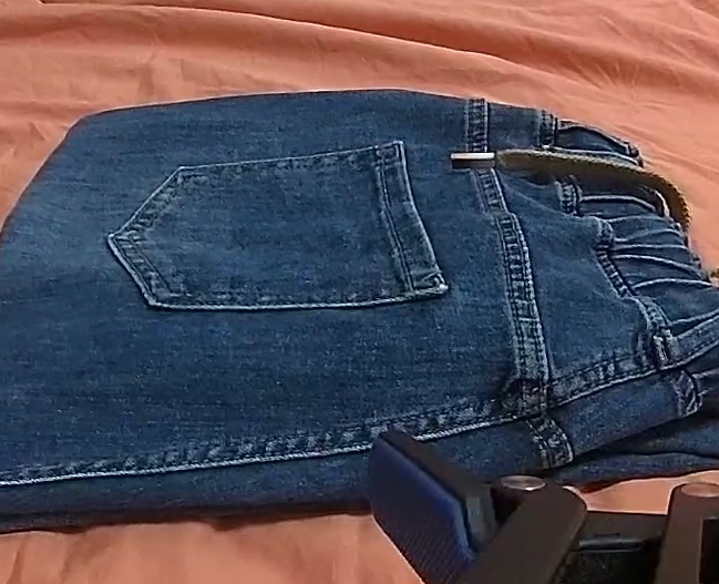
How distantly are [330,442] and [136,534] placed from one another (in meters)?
0.07

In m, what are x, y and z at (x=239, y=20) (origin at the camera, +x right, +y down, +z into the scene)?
(-0.080, -0.191, 0.554)

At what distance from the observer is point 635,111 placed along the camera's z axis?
1.751 feet

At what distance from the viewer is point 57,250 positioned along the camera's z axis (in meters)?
0.35

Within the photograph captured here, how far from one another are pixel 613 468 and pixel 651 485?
0.065 feet

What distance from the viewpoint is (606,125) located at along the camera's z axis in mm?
517

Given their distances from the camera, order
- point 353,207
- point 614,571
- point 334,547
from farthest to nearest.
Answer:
point 353,207
point 334,547
point 614,571

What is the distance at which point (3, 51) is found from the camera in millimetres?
532

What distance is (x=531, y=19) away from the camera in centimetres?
64.4

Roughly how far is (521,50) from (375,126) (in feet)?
0.67

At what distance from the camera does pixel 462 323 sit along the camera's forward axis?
0.31 meters

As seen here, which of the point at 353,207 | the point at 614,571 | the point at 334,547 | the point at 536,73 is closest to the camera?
the point at 614,571

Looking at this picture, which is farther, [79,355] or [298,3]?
[298,3]

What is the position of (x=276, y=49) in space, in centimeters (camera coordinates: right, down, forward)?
(-5.4, -16.8, 55.3)

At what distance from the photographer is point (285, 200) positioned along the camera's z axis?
0.39 meters

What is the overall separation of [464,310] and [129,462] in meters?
0.14

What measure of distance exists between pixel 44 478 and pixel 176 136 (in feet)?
0.72

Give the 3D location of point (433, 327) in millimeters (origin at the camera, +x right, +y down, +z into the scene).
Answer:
(28, 13, 308)

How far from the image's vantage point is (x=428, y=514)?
11.8 centimetres

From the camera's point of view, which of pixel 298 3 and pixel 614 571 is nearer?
pixel 614 571

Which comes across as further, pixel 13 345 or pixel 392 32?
pixel 392 32

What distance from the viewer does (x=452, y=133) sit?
1.395 ft

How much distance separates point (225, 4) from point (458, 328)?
403 millimetres
